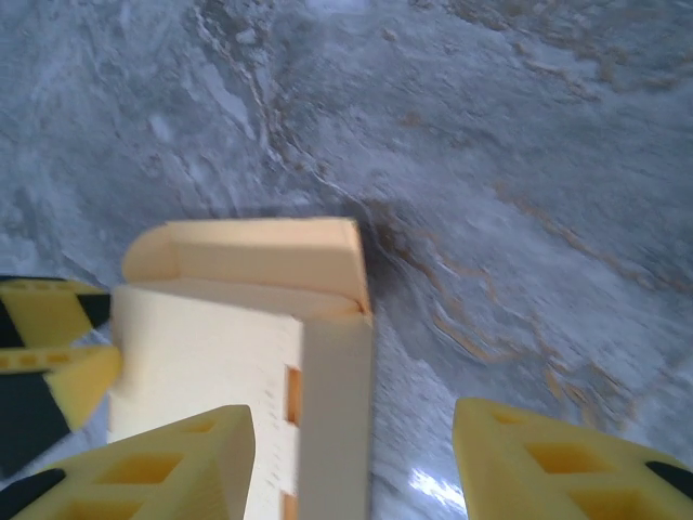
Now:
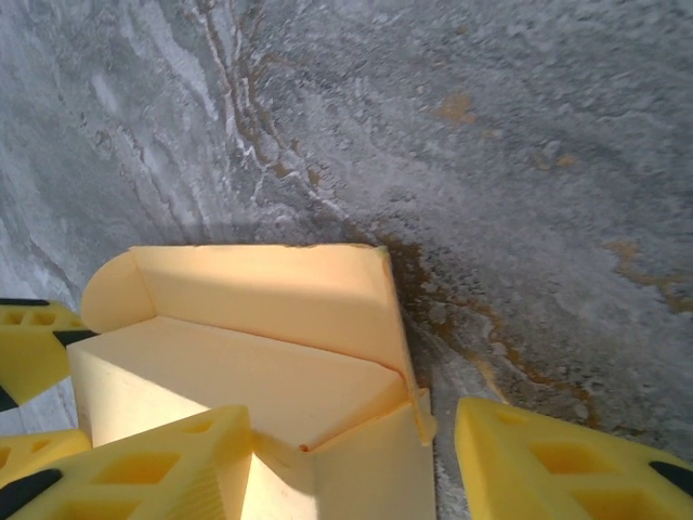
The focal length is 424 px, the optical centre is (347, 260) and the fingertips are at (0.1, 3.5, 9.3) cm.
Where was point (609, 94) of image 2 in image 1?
[487, 107]
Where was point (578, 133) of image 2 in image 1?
[473, 128]
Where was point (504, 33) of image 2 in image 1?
[433, 77]
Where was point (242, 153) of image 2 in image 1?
[270, 159]
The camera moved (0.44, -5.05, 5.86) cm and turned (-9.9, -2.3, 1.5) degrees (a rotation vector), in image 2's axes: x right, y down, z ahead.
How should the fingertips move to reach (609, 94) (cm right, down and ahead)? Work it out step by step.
In image 1: (487, 107)
Lens distortion: small
Corrected for the turn = (487, 107) rotated by (9.9, 2.3, -1.5) degrees = (514, 10)
Shift in x = 514 - 609 = -95 px
Pixels from centre = 514 - 347 = 167 px
Depth = (focal length * move right - pixels from centre * move ahead) / shift = (424 * 0.44 - 167 * 5.86) / (-95) = (186.56 - 978.62) / (-95) = -792.06 / (-95) = 8.3 cm
Right of the camera = (x - centre x) * depth / focal length = (609 - 347) * 8.3 / 424 = 5.1 cm
Down from the camera = (y - centre y) * depth / focal length = (94 - 260) * 8.3 / 424 = -3.2 cm
From the fingertips = (right, down, depth) - fingertips = (5.1, -3.2, 8.3) - (0.1, 3.5, 9.3) = (5.0, -6.7, -1.0) cm
Is that point where the fingertips would close? no
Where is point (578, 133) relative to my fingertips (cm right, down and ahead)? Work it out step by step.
In image 1: (473, 128)
Lens distortion: small
Corrected for the turn = (473, 128) rotated by (9.9, 2.3, -1.5) degrees = (497, 36)
Shift in y = 36 - 133 = -97 px
Pixels from centre = 36 - 260 = -224 px
Depth = (focal length * move down - pixels from centre * move ahead) / shift = (424 * (-5.05) - (-224) * 5.86) / (-97) = (-2141.2 - (-1312.64)) / (-97) = -828.56 / (-97) = 8.5 cm
Right of the camera = (x - centre x) * depth / focal length = (578 - 347) * 8.5 / 424 = 4.6 cm
Down from the camera = (y - centre y) * depth / focal length = (133 - 260) * 8.5 / 424 = -2.5 cm
From the fingertips = (right, down, depth) - fingertips = (4.6, -2.5, 8.5) - (0.1, 3.5, 9.3) = (4.5, -6.0, -0.8) cm
Is that point where the fingertips would close? no
